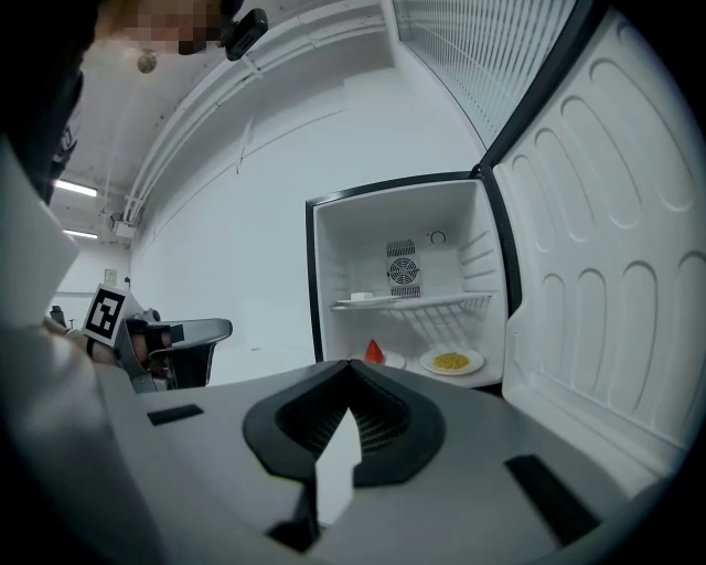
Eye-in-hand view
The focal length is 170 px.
Estimate the distance between the camera and the surface at (371, 266). Report lengths in mm. No need to be exact. Just the number.
Answer:
533
Depth estimate for the surface at (271, 312), please. Report lengths in mm. No need to be exact. Just the number.
Answer:
818
Taking depth into account, what's the distance between the surface at (271, 312) and the red wedge @ (374, 352) in mm? No need to be exact. Just the number.
Answer:
649
Depth to the yellow food @ (448, 361), please. Report lengths in mm. No need to be exact. Just the number.
Answer:
340
The red wedge @ (374, 352) — depth in mm? No need to be exact. Just the number.
Answer:
383
Based on this photo, what's the distance between the yellow food @ (448, 361) and the surface at (423, 340) in mm? No need to be exact. Just the number.
Answer:
137
